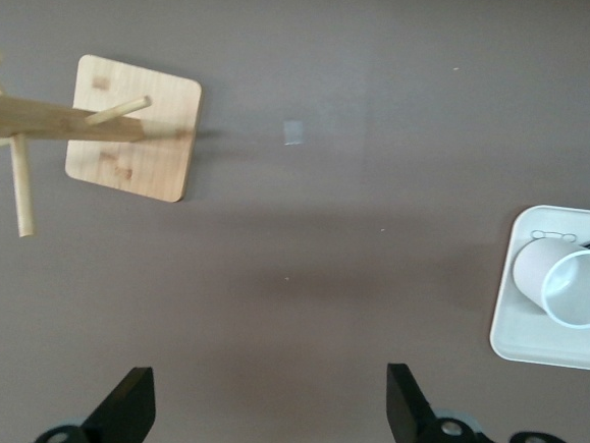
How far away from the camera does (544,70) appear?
483 mm

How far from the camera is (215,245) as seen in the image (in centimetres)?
54.6

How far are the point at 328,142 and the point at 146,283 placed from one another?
0.323 metres

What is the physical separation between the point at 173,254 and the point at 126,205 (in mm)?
92

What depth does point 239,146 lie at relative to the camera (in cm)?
52.1

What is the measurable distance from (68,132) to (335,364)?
0.442 meters

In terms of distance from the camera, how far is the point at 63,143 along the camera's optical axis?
534mm

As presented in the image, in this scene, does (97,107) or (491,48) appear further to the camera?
(97,107)

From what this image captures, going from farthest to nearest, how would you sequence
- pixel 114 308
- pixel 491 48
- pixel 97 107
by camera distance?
pixel 114 308
pixel 97 107
pixel 491 48

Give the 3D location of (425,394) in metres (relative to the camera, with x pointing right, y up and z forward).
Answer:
(0.189, -0.251, 0.565)

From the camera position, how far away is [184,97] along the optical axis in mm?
506

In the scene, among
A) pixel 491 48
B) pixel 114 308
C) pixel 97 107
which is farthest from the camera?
pixel 114 308

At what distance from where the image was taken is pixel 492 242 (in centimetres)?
52.3

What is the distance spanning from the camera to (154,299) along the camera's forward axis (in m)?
0.565

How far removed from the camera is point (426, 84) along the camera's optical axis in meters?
0.494

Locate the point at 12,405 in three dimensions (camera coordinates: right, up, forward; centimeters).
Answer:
(-43.9, -28.7, 60.9)

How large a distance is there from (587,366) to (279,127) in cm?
53.6

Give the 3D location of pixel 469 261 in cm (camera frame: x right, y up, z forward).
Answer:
(23.6, -5.4, 53.0)

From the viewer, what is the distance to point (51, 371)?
1.951 feet

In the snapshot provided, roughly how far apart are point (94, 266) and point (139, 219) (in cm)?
9.9

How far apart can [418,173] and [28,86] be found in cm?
52.8

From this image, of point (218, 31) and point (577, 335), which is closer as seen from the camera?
point (218, 31)
